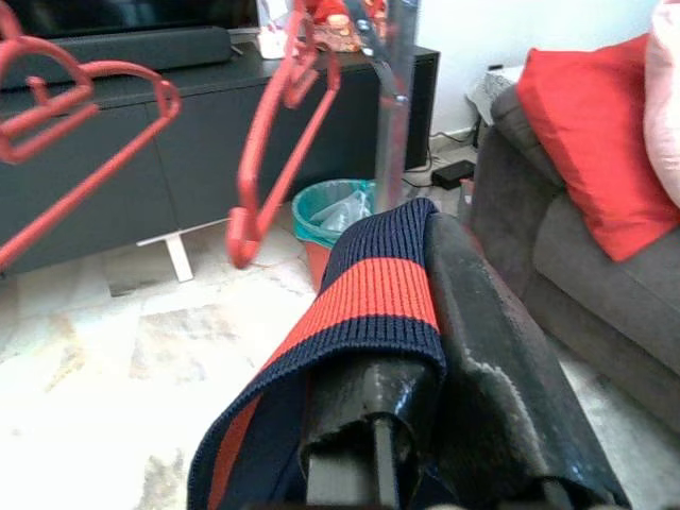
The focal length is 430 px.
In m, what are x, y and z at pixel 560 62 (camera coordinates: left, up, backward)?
(-0.359, 0.297, -0.688)

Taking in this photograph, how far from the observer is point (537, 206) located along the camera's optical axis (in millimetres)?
859

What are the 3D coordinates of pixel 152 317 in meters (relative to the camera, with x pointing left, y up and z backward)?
(0.469, -0.179, -1.083)

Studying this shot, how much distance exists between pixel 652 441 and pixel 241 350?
2.804 ft

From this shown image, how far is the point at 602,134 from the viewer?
2.165 ft

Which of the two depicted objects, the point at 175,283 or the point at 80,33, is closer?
the point at 80,33

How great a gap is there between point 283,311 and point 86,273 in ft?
1.944

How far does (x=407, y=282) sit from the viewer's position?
65 millimetres

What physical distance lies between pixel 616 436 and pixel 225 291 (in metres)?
0.938

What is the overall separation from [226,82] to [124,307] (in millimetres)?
632

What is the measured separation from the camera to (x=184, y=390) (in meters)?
0.914

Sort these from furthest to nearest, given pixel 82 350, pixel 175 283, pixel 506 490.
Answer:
1. pixel 175 283
2. pixel 82 350
3. pixel 506 490

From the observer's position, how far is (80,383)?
3.055ft

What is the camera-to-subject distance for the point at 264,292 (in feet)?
3.797

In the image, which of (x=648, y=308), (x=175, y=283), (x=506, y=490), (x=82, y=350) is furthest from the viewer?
(x=175, y=283)

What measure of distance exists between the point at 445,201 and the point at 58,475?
128.6cm

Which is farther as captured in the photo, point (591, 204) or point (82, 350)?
point (82, 350)

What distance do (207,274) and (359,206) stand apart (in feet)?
1.584

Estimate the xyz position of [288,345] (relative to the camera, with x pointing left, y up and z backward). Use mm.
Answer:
(8, -15, -67)

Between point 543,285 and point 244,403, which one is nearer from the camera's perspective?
point 244,403

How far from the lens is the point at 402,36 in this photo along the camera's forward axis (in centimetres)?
36.2

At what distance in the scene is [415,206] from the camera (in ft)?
0.286

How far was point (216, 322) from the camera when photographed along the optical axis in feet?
3.511
